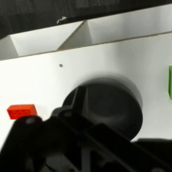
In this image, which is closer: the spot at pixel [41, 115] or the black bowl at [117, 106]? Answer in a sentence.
Of the spot at pixel [41, 115] and the black bowl at [117, 106], the camera is closer to the black bowl at [117, 106].
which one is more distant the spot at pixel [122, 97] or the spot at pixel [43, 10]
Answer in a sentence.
Ranking the spot at pixel [122, 97] and the spot at pixel [43, 10] by depth, the farther comes out as the spot at pixel [43, 10].
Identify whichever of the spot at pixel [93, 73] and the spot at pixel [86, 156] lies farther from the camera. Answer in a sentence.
Between the spot at pixel [93, 73] and the spot at pixel [86, 156], the greater distance from the camera belongs to the spot at pixel [93, 73].
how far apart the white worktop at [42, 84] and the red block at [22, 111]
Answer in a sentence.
The distance separating the white worktop at [42, 84] and the red block at [22, 111] is roughly 8.8 centimeters.
